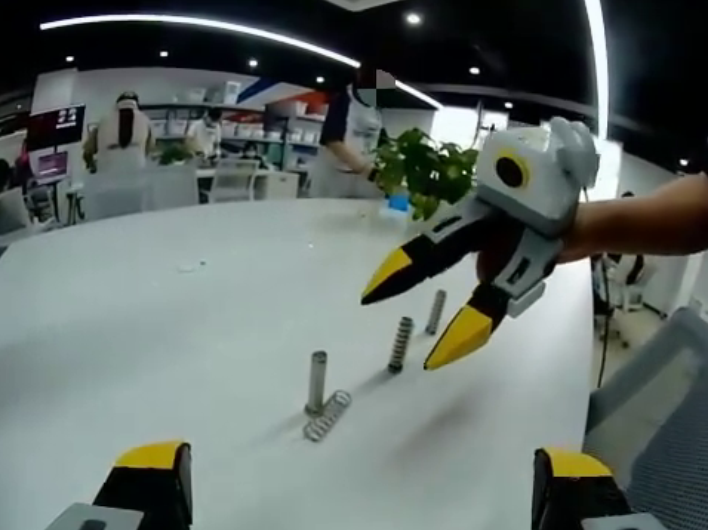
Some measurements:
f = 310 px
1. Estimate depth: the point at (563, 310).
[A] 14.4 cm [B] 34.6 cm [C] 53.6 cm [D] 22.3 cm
[C]
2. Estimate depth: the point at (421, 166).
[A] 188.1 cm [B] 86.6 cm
[B]
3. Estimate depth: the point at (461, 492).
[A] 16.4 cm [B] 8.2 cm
[A]
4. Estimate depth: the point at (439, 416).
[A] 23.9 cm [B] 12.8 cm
[A]
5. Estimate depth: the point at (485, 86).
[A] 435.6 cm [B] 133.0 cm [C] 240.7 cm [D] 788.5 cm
[A]
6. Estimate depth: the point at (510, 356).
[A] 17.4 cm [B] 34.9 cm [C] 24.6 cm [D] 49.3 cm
[B]
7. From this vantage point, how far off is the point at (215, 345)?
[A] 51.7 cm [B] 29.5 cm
[B]
